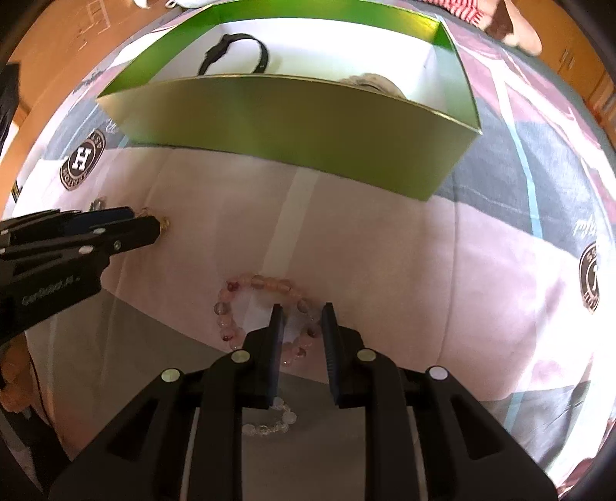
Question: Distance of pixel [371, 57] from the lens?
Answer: 19.4 centimetres

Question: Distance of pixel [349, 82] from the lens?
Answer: 13.9 centimetres

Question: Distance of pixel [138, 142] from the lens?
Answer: 17.4 centimetres

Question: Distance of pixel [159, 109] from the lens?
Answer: 12.0 centimetres

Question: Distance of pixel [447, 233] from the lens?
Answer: 13.5 centimetres

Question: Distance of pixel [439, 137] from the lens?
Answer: 8.8 centimetres

